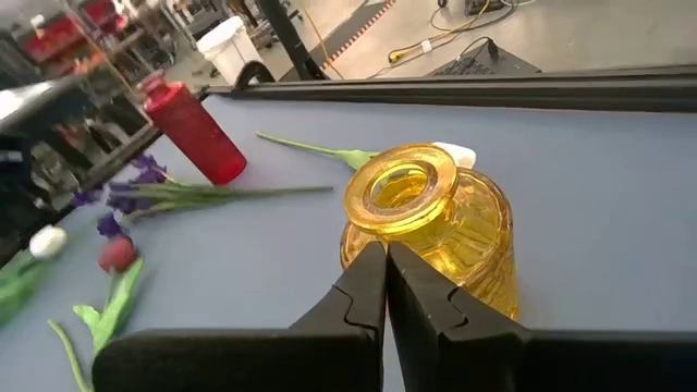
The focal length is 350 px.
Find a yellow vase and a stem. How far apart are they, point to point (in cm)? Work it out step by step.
Yellow vase: pixel (425, 203), depth ≈ 12.2 cm
Stem: pixel (54, 326), depth ≈ 34.8 cm
Offset across the image ≈ 34.5 cm
Depth offset = 34.8 − 12.2 = 22.6 cm
Distance = √(offset across the image² + depth offset²) = √(34.5² + 22.6²) = 41.2 cm
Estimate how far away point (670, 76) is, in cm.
22.0
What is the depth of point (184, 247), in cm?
35.6
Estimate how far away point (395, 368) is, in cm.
18.1
